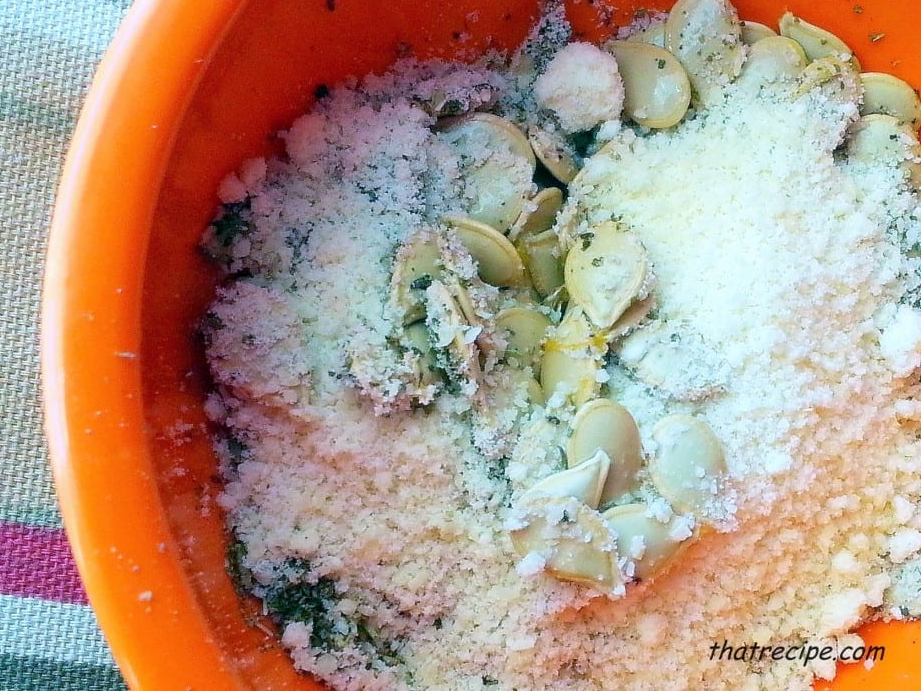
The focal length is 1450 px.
> Tell me the actual length of the squash seed at (492, 166). In inches, please.
I'd guess 0.7 inches.
> Measure the width of the squash seed at (492, 166) from the image. In inches, please.
It's about 0.4 inches across.
> distance camera the squash seed at (492, 166)
In inches, please.
Its depth is about 8.8 inches.
